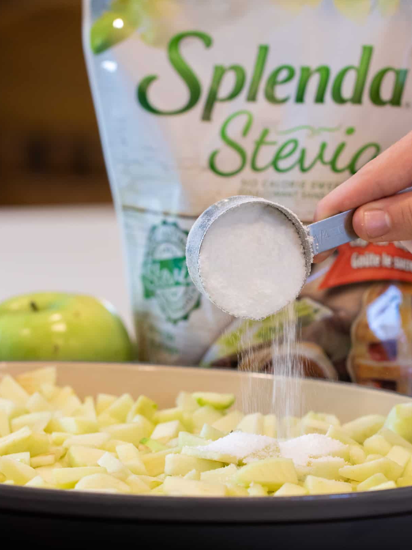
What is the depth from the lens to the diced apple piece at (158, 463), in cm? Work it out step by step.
Edge pixels: (141, 461), (177, 449)
Actual span across the line of sight ~ 1.9 cm
Span in pixels = sqrt((177 - 141)**2 + (461 - 449)**2) = 38 px
Focal length ~ 1510 px
Distance = focal length * actual span / span in pixels = 1510 * 1.9 / 38 = 75.5 cm
